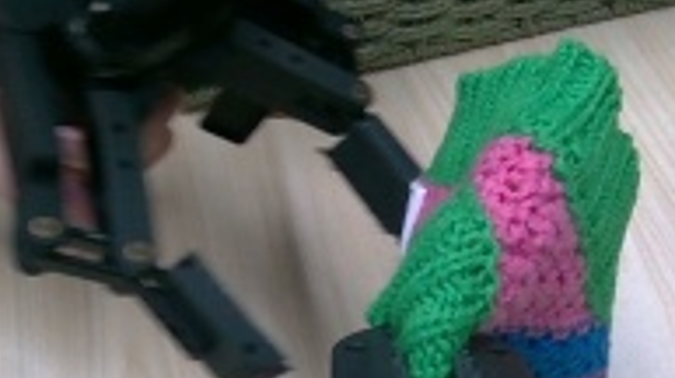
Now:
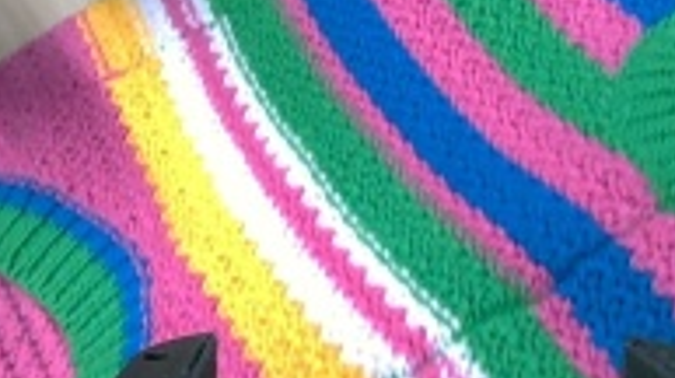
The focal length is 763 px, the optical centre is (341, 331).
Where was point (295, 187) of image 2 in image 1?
out of view
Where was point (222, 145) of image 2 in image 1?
out of view
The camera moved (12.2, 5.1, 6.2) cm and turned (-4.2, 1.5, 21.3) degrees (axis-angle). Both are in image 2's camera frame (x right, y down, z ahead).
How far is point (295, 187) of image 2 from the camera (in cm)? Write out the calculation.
Match in image 1: out of view, so can't triangulate
Depth ≈ 16.3 cm
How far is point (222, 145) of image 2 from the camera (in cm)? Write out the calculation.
Match in image 1: out of view, so can't triangulate
Depth ≈ 17.6 cm
